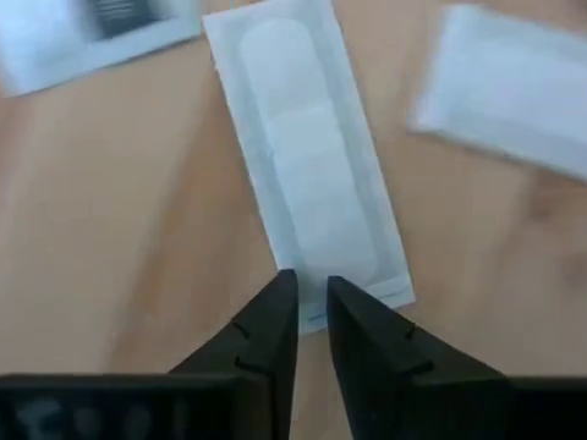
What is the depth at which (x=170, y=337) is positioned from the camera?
94 millimetres

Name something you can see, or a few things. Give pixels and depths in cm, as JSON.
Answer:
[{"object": "long pale strip", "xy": [305, 159], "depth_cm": 9.1}]

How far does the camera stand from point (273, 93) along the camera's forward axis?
0.089 meters

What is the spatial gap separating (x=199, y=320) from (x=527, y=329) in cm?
7.6

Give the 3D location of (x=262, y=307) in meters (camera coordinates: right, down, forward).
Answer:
(-0.007, 0.019, 0.084)

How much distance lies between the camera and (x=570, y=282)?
91mm

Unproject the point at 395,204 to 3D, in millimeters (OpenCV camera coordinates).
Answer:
(23, -3, 91)

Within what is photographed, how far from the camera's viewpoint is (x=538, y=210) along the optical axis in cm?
9.0

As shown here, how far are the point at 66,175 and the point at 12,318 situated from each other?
39 millimetres

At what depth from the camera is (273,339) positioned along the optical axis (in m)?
0.070

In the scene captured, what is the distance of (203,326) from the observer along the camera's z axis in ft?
0.309

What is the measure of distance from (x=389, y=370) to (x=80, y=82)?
3.53 inches

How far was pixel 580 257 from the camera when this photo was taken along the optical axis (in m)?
0.091

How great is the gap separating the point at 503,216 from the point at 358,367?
0.047m

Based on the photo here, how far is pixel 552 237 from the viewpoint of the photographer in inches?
3.57
